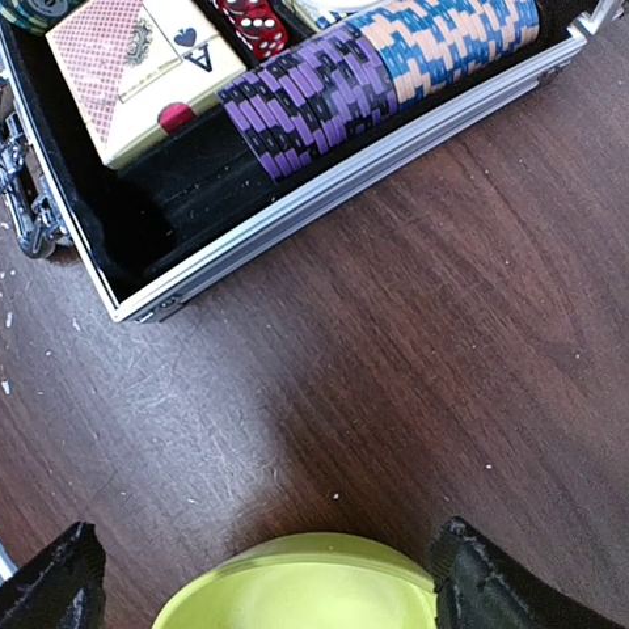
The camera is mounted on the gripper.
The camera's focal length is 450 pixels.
lateral correction for the yellow-green bowl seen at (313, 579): Right.
the yellow-green bowl depth estimate: 15.4 centimeters.
